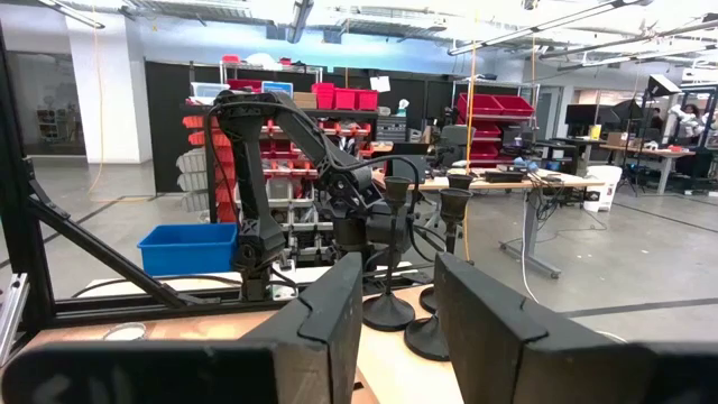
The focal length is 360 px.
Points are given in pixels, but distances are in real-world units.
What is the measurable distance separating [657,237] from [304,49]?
5212 mm

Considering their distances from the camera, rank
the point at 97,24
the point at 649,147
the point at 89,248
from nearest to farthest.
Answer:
the point at 89,248 → the point at 97,24 → the point at 649,147

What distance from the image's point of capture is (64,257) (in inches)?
110.34

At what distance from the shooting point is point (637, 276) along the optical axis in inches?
116.81

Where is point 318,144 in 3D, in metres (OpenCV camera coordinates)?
(-0.068, -0.096, 0.580)

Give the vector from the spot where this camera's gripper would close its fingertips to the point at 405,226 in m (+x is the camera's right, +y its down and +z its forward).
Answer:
(0.059, 0.016, 0.456)

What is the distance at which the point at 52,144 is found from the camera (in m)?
5.223

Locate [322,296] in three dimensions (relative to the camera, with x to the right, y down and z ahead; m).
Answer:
(-0.008, 0.019, 0.075)

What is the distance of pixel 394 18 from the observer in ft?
16.924

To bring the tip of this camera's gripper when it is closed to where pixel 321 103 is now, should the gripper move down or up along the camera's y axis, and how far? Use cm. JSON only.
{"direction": "up", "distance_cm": 65.9}

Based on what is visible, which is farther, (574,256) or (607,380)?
(574,256)

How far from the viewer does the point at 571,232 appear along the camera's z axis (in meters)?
3.967

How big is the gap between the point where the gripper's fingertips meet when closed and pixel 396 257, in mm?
457

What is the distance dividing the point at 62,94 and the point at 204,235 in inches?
177.99

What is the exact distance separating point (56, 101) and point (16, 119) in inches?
241.01

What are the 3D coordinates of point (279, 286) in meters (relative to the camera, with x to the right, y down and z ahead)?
(-0.170, 0.173, 0.761)

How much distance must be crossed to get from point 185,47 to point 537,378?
6.388 m

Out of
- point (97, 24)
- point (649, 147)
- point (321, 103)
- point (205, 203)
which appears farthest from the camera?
point (649, 147)

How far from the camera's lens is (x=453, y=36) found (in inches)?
219.80

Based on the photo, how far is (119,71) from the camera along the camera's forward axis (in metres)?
5.081

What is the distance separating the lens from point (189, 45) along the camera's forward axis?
5369mm

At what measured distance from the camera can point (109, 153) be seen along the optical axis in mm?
5231

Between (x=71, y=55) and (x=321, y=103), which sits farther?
(x=71, y=55)

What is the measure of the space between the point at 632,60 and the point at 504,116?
2383 millimetres

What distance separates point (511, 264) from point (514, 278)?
30.1 cm

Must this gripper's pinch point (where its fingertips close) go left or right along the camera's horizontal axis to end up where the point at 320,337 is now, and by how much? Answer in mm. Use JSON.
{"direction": "left", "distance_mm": 17}

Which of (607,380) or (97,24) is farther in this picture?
(97,24)
